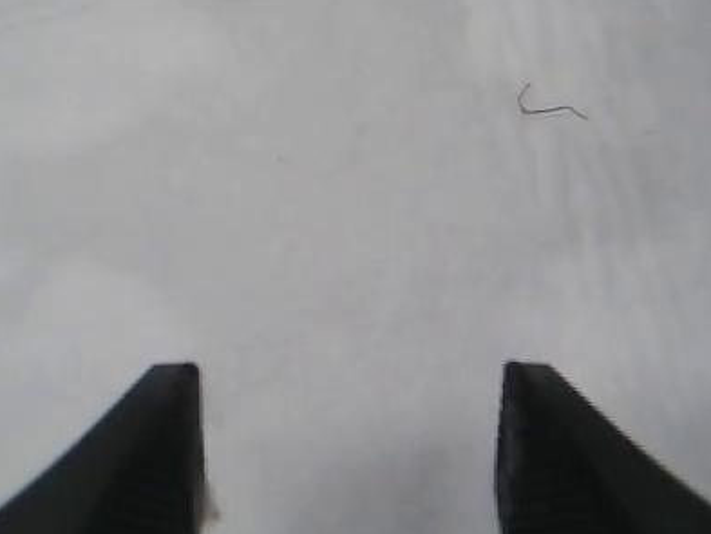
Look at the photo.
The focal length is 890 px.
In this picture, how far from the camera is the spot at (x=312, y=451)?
0.238 m
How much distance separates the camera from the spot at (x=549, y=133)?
0.246 m
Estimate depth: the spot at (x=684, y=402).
0.244 m
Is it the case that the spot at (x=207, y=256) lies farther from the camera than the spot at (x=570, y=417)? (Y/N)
Y
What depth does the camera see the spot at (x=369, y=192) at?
0.242 m
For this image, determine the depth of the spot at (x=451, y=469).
0.240 m
